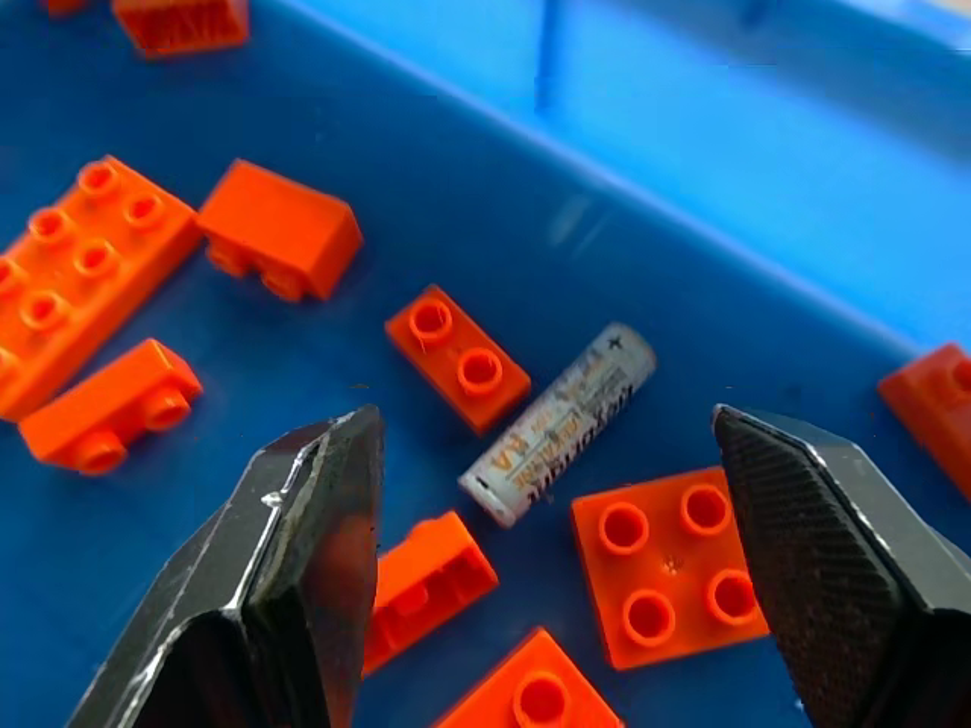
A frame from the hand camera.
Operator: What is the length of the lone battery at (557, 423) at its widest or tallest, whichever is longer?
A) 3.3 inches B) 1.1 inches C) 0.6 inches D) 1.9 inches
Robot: D)
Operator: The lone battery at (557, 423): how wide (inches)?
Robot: 0.5 inches
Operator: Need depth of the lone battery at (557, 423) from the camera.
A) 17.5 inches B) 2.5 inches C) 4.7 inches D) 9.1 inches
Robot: C)
